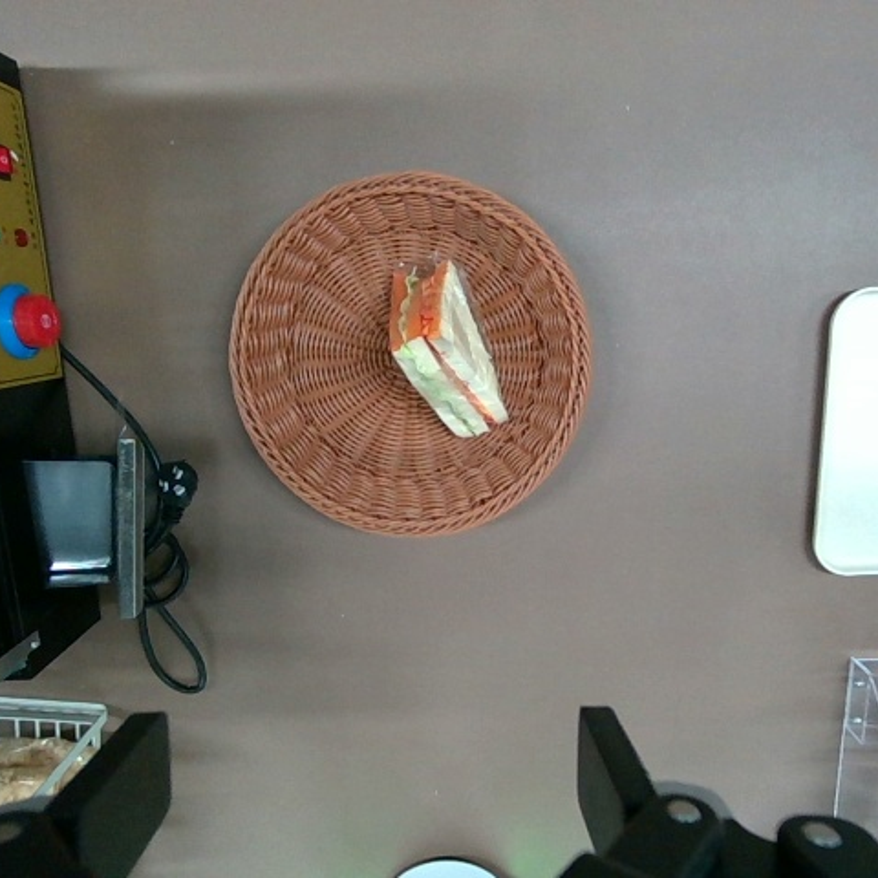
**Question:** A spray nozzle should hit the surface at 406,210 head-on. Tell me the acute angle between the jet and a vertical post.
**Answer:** 55°

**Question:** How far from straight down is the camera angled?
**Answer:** 11°

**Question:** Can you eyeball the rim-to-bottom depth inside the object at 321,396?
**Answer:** 4.3 centimetres

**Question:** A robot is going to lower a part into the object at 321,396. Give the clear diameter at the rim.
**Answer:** 27.2 centimetres

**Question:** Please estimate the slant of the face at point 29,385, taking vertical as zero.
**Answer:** 2°

